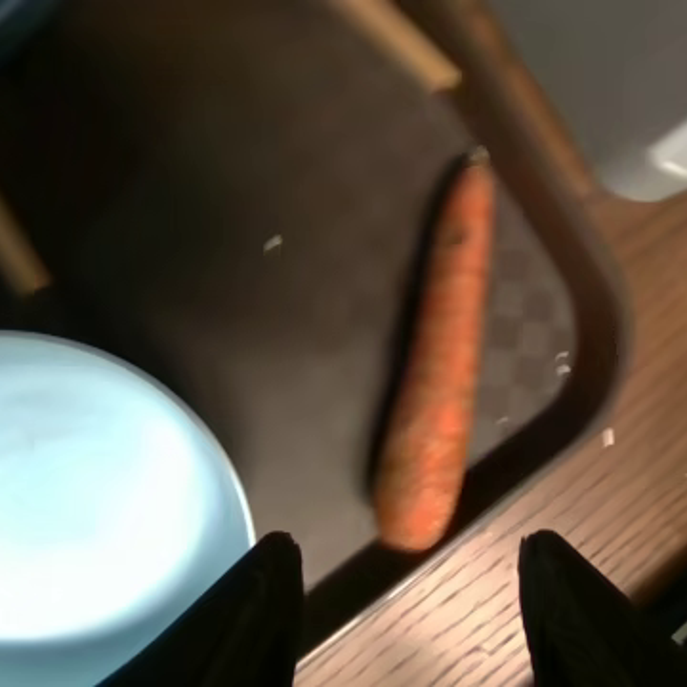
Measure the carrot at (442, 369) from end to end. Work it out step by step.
Actual span ≈ 12.8 cm
Edge pixels: (404, 547), (488, 163)
Apparent span = √((488 - 404)² + (547 - 163)²) = 393 px
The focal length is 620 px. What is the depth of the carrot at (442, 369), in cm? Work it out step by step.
Distance from the camera = focal length × actual span / apparent span = 620 × 12.8 / 393 = 20.2 cm
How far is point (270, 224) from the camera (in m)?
0.203
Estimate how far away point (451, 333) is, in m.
0.197
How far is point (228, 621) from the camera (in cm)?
6.7
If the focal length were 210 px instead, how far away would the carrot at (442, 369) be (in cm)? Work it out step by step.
Distance from the camera = focal length × actual span / apparent span = 210 × 12.8 / 393 = 6.8 cm
